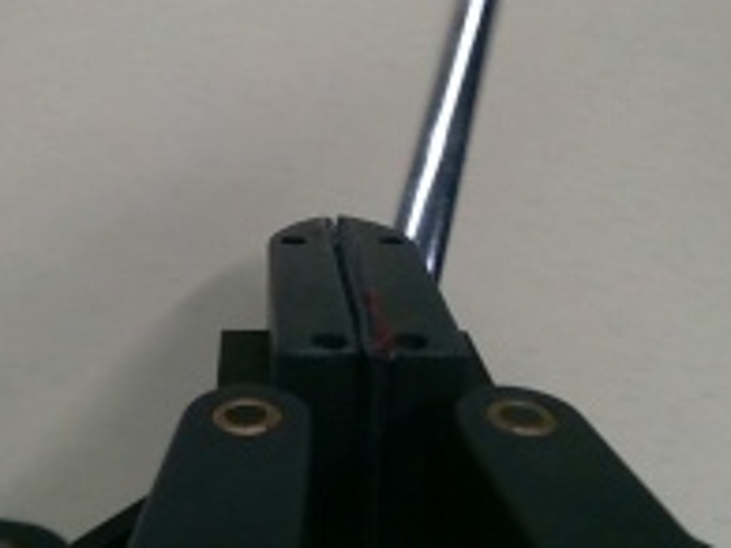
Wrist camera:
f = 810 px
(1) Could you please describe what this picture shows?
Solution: A dark robot gripper with its fingers nearly closed is seen over a plain, pale surface, with a shiny metal rod extending beyond its fingertips.
(2) how far is the spot at 665,546 from the spot at 691,114 in real life
Solution: About 9.8 cm.
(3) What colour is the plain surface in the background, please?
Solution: Light greyish beige
(4) Could you estimate how far the spot at 200,328 is from the camera?
Solution: About 11.1 cm.
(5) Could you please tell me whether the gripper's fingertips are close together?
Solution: Yes, the two fingertips are nearly touching.
(6) What's the camera depth reading for the spot at 665,546?
Solution: About 6.0 cm.
(7) what depth is the spot at pixel 455,80 at
Solution: About 13.4 cm.
